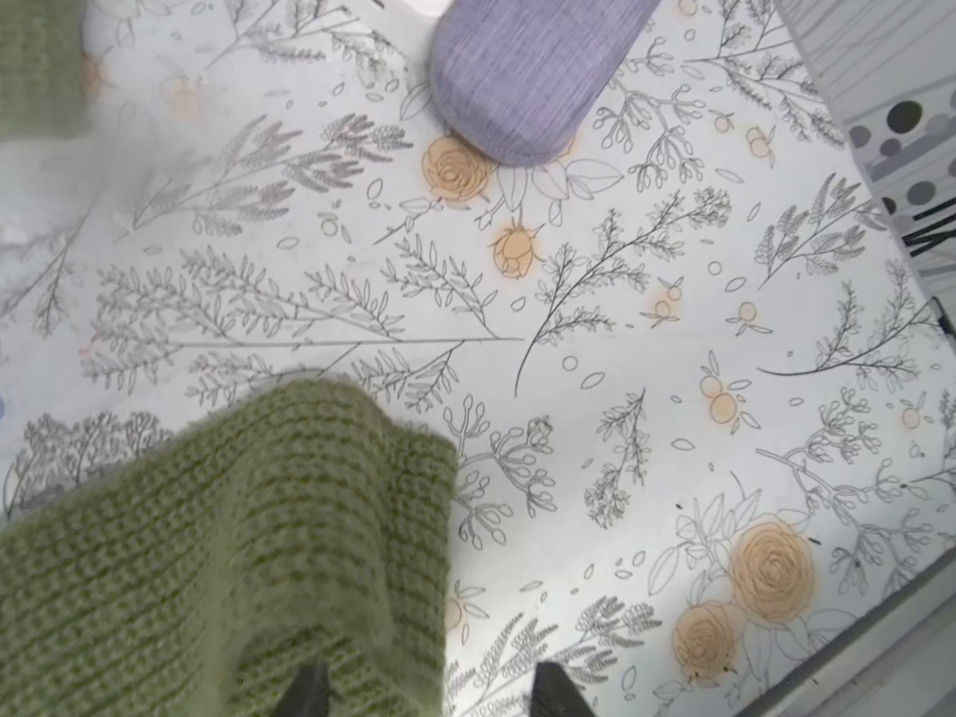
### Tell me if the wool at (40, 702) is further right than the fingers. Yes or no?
no

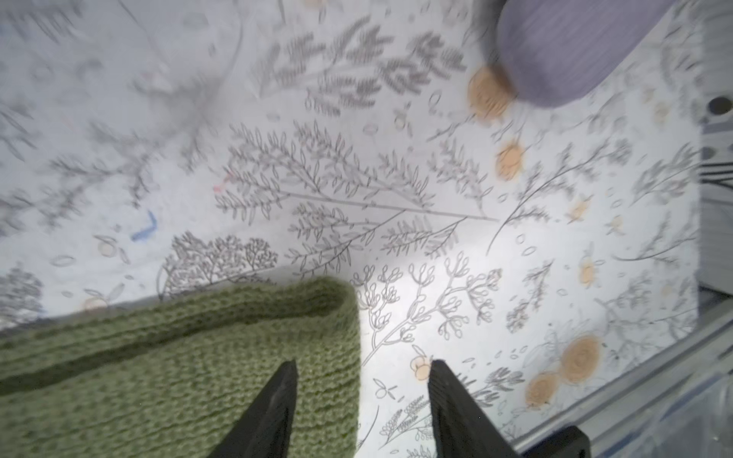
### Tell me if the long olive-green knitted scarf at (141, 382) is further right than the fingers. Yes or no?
no

